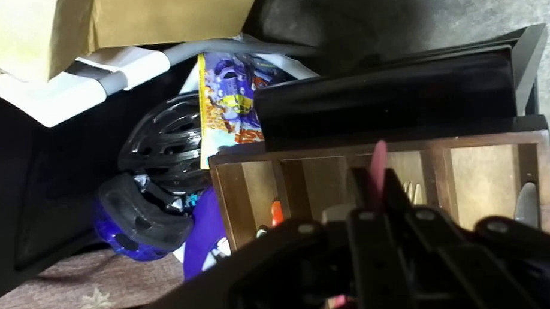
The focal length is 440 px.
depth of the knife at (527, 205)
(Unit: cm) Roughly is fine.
34 cm

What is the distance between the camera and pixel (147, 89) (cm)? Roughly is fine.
102 cm

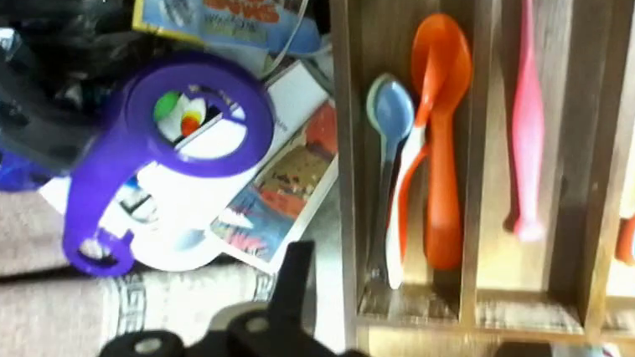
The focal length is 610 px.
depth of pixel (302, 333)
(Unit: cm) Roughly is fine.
11 cm

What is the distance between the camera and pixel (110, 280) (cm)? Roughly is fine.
98 cm

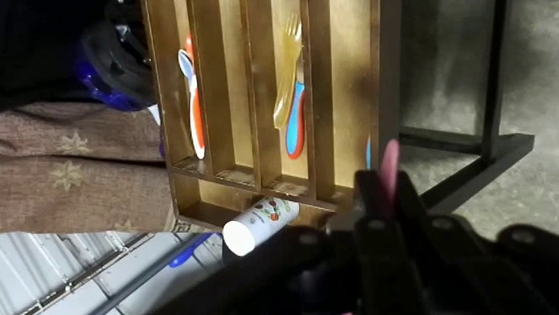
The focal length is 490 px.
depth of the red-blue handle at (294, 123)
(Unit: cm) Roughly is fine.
52 cm

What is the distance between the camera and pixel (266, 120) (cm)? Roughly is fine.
55 cm

